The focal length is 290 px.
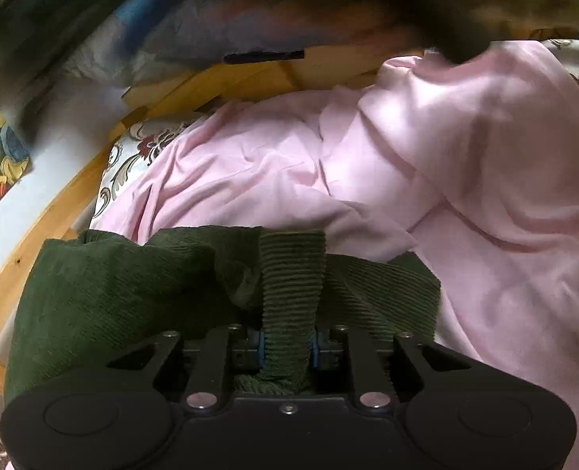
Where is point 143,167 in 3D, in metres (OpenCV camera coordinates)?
(-0.209, -0.097, 0.375)

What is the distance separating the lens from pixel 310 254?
0.11 m

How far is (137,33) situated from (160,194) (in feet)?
0.70

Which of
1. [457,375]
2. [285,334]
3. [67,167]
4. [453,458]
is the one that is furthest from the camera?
[67,167]

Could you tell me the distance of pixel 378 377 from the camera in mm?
66

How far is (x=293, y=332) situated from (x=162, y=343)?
4.9cm

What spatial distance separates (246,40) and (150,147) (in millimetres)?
218

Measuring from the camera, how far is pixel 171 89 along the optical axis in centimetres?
46.7

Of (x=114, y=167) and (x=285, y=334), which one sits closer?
(x=285, y=334)

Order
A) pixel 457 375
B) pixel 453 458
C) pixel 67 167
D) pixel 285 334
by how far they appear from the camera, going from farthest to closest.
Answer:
pixel 67 167 > pixel 285 334 > pixel 457 375 > pixel 453 458

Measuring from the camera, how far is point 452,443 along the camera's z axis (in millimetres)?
39

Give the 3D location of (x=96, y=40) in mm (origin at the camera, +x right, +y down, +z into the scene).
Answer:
(-264, -268, 268)

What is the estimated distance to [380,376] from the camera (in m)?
0.07

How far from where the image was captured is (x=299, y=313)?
0.11 metres

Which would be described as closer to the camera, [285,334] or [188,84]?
[285,334]

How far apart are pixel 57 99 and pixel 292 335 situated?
0.65 metres

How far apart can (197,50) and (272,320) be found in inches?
13.55

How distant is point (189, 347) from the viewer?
89 mm

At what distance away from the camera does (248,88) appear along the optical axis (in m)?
0.43

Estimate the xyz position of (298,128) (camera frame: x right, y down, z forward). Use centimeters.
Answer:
(1.1, -13.2, 34.7)

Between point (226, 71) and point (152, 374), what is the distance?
0.46 meters

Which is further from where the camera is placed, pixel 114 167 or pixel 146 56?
pixel 114 167

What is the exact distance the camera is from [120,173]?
15.22 inches
